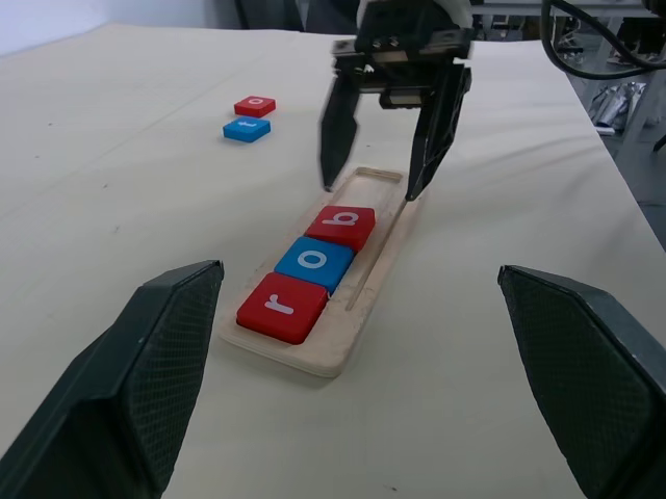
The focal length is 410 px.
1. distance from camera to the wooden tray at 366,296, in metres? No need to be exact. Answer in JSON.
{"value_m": 0.18}
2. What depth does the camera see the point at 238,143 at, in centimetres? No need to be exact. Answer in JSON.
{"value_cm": 33}
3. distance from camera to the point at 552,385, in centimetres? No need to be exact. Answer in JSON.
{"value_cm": 8}
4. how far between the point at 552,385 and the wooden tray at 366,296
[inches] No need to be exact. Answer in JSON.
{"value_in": 4}
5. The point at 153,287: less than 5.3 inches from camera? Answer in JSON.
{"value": true}
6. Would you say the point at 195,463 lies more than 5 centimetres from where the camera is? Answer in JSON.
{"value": true}
